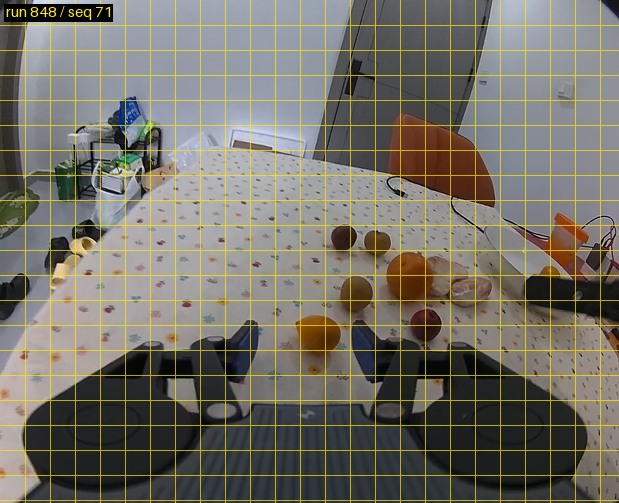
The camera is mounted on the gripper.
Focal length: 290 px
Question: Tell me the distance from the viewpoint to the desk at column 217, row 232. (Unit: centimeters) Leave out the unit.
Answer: 26.9

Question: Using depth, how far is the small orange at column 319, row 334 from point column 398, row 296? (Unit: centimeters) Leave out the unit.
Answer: 10.1

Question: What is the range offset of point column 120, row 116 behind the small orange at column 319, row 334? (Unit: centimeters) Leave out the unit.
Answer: 110.7

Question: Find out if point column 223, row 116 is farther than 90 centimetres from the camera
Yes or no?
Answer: yes

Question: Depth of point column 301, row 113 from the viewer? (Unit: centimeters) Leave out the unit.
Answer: 159.0

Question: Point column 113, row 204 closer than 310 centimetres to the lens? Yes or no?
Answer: yes

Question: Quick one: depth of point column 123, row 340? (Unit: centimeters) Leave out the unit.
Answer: 14.7

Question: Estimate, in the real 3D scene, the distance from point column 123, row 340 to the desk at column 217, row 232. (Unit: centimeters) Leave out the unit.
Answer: 14.6

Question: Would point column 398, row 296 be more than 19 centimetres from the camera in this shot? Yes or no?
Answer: yes

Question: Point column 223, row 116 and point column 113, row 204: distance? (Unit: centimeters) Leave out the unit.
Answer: 83.5

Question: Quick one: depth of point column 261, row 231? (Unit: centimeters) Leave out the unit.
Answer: 29.0

